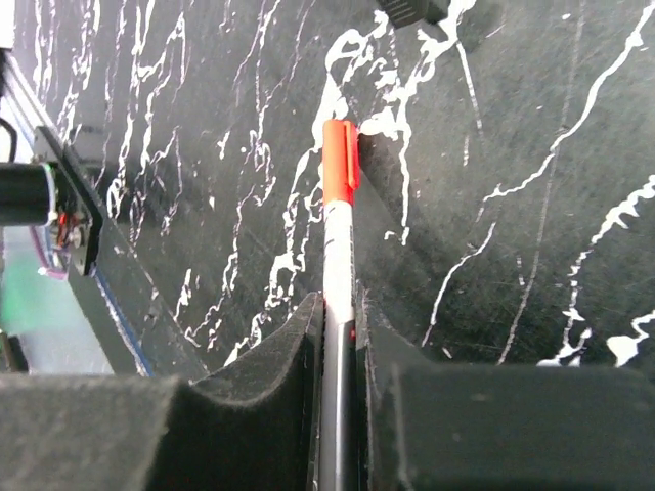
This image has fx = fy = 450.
Input: Give the depth of the marker relative to the camera. Use inches.
Output: The camera sees the marker at a depth of 4.0 in.
